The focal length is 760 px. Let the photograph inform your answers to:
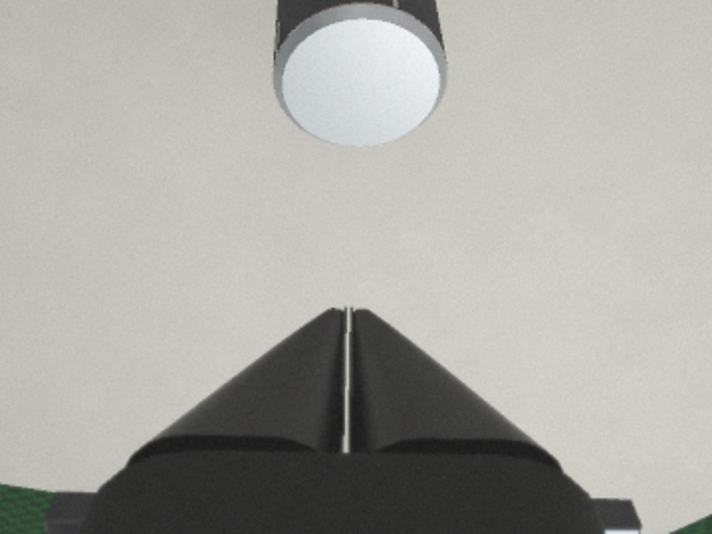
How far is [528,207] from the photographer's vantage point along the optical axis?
540mm

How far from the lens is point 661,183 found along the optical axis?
0.525 meters

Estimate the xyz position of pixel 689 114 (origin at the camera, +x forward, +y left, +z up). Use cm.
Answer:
(47.7, -21.1, 9.7)

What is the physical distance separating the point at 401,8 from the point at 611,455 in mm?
704

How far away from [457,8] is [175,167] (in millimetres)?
209

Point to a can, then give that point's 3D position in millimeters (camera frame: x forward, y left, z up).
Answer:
[357, 20], at (293, -1, 96)

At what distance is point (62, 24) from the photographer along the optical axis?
0.414m

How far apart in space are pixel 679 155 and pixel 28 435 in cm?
66.2

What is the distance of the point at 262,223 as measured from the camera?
54.4 centimetres

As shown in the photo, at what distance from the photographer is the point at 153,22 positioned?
1.360 feet

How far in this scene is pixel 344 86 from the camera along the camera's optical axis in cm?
31.7

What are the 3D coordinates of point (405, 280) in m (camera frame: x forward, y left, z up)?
(0.602, -0.039, -0.011)

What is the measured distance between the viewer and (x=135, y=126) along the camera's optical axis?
0.471m

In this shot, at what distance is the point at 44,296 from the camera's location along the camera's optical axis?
23.73 inches
